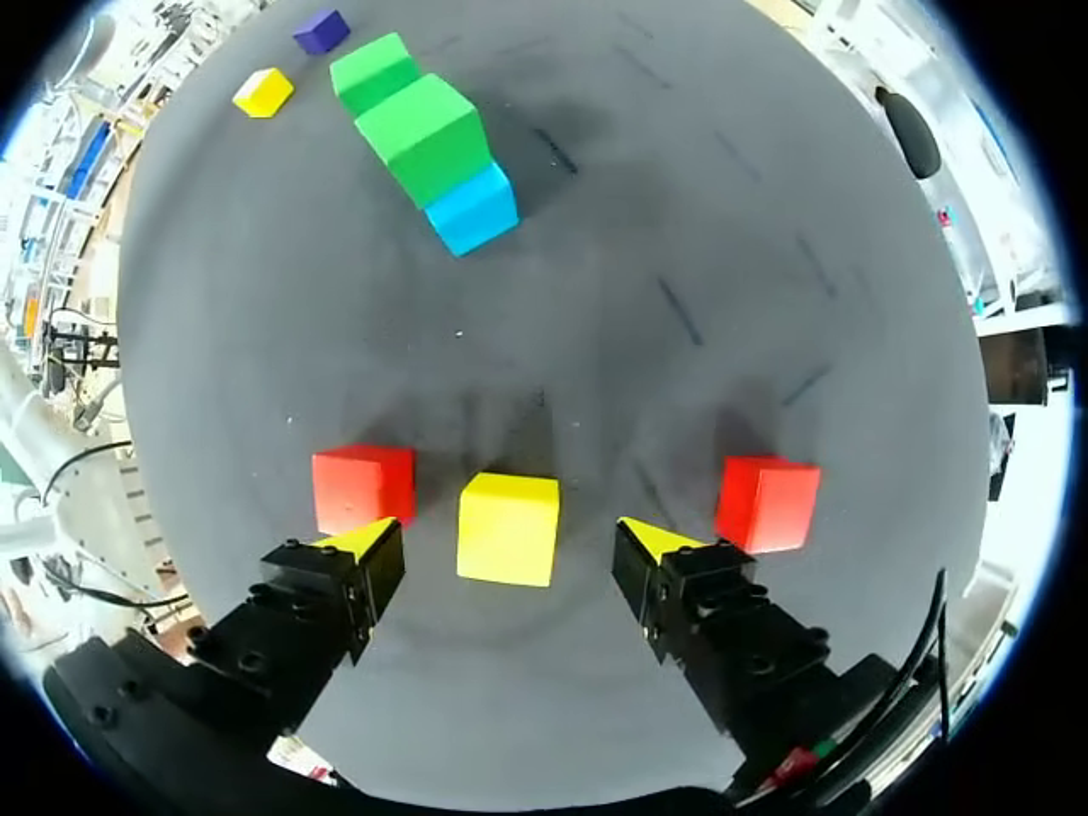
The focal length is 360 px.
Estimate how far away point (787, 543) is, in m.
0.094
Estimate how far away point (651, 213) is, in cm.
12.9
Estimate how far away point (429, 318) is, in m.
0.138
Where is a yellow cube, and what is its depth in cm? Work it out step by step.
Location: (507, 529)
Opposite edges: (457, 524), (556, 534)
Apparent size = √((556 - 457)² + (534 - 524)²) = 100 px
True size ≈ 3.0 cm
Distance = focal length × true size / apparent size = 360 × 3.0 / 100 = 10.8 cm
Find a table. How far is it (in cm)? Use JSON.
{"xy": [713, 254], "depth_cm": 12.6}
